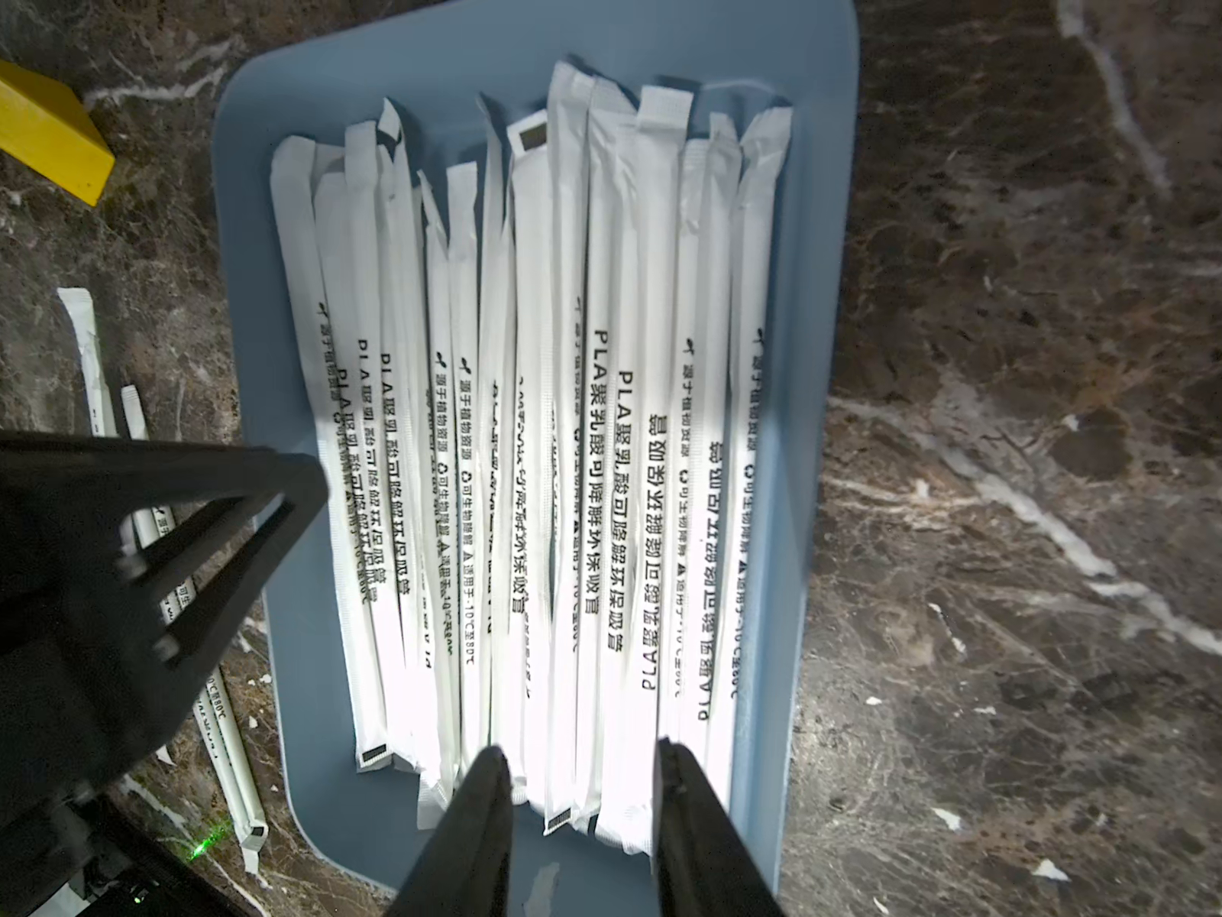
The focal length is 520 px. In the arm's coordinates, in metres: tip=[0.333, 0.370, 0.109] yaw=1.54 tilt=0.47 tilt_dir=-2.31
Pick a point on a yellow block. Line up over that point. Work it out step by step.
Yellow block: at (25, 119)
Where the gripper would land: (672, 591)
Offset right in the image ≈ -0.282 m
Offset up in the image ≈ 0.167 m
Image right, in the arm's axes = (cos(yaw), sin(yaw)) = (cos(1.54), sin(1.54)) = (0.031, 1.000)
Image up, in the arm's axes = (-sin(yaw), cos(yaw)) = (-1.000, 0.031)
Move = offset right × image right + offset up × image up = -0.282 × (0.031, 1.000) + 0.167 × (-1.000, 0.031) = (-0.176, -0.277) m
New position = tip + move = (0.333, 0.370) + (-0.176, -0.277) = (0.157, 0.093) m
Length of the move = √((-0.176)² + (-0.277)²) = 0.328 m
Already lined up (within 0.02 m)? 0.328 ≥ 0.02, so no
